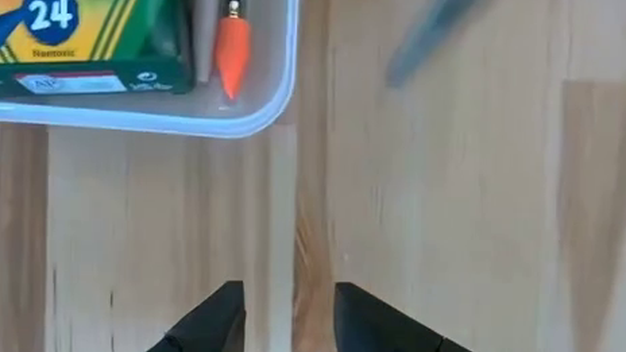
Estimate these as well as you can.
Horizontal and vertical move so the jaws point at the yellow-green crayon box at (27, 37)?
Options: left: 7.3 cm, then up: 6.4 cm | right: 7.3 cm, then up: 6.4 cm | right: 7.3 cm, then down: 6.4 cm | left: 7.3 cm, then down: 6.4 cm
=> left: 7.3 cm, then up: 6.4 cm
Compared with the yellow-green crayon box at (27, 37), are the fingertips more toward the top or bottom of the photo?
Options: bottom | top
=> bottom
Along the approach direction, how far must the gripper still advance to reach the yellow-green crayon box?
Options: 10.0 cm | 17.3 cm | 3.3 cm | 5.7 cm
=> 3.3 cm
